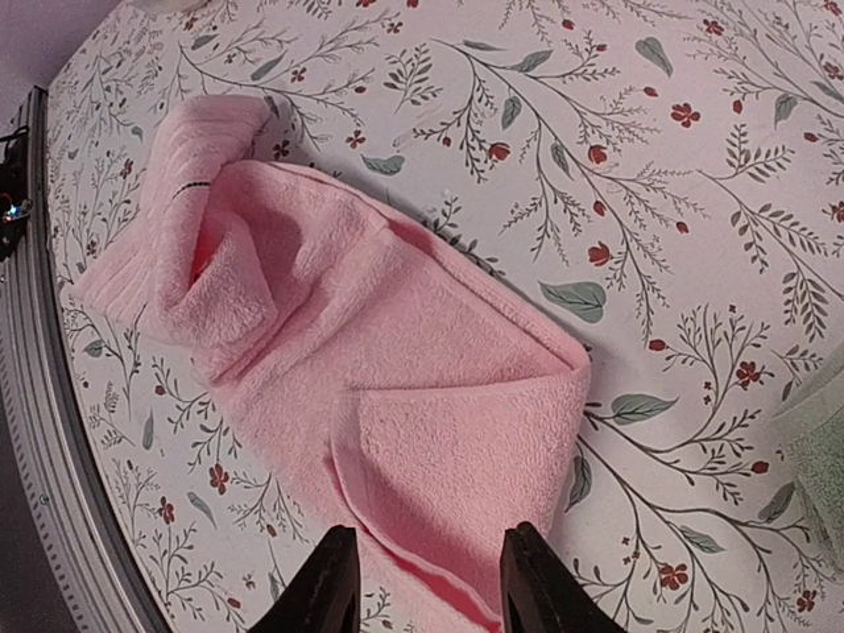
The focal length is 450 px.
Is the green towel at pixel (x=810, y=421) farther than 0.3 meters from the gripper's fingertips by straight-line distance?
No.

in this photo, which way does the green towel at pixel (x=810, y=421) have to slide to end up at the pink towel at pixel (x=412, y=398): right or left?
Left.

